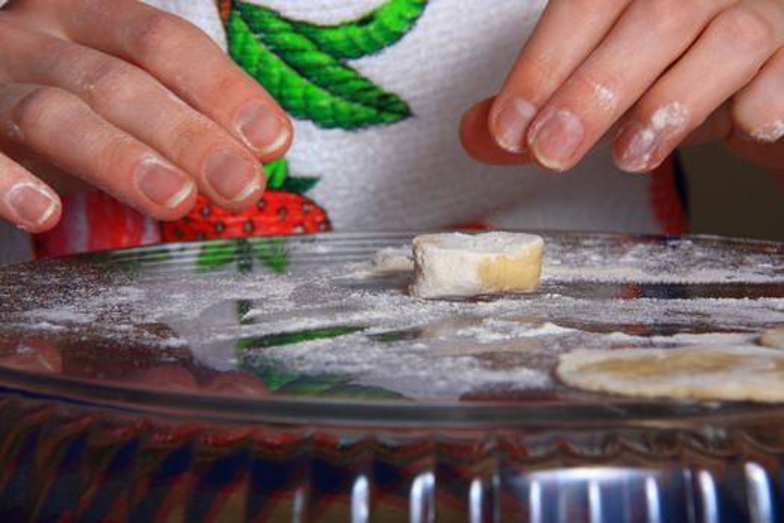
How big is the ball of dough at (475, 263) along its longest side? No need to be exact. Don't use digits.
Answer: One inch.
